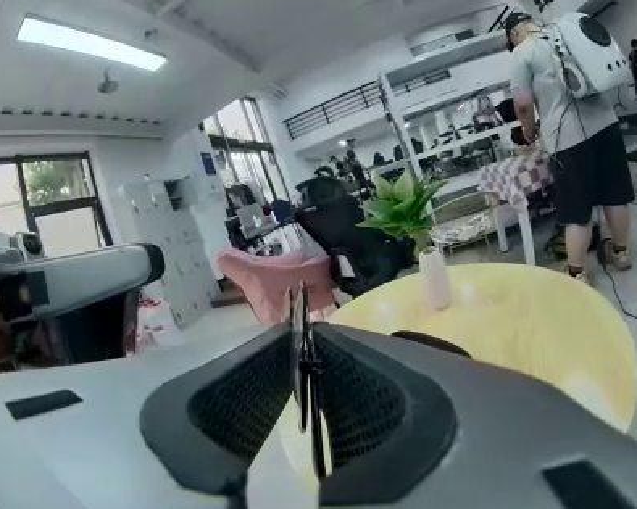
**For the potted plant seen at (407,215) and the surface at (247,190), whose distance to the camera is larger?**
the surface at (247,190)

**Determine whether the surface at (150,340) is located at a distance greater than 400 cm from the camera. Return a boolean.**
false

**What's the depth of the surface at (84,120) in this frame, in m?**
1.891 m

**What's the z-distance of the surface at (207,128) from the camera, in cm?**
428.1 cm

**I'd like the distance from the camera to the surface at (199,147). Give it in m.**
3.938 m

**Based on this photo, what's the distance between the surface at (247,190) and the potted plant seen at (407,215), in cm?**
476.1 cm

